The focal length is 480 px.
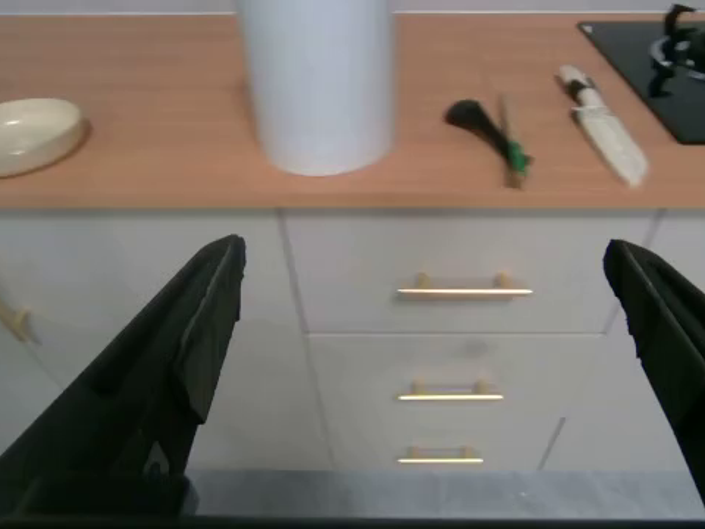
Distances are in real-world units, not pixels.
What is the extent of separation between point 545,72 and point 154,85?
51.1cm

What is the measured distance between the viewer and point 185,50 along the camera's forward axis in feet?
2.393

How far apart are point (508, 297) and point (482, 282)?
1.45 inches

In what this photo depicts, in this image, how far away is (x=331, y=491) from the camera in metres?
0.978

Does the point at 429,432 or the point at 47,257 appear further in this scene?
the point at 429,432

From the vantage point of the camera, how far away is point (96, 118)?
578mm

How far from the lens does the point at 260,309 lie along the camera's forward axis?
0.603m

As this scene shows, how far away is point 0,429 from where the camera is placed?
0.974 m

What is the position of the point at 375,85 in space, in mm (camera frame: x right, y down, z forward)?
(22, -162, 438)

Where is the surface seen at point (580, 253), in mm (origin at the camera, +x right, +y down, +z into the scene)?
(244, -12, 497)

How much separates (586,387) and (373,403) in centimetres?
32.7

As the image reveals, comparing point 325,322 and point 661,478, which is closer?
point 325,322

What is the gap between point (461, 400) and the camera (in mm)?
726

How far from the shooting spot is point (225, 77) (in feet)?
2.128

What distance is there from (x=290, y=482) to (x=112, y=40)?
85.9 cm

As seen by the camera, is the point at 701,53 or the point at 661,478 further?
the point at 661,478

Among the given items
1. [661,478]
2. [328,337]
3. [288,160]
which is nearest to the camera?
[288,160]

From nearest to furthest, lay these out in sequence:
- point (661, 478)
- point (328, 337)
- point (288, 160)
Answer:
point (288, 160)
point (328, 337)
point (661, 478)

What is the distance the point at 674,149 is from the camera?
487 millimetres

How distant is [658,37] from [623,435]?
2.189 ft

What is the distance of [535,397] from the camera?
0.730 meters

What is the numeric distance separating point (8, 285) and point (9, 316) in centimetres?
7.3

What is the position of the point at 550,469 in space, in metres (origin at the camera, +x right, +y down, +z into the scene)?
(0.399, 0.414, 0.942)
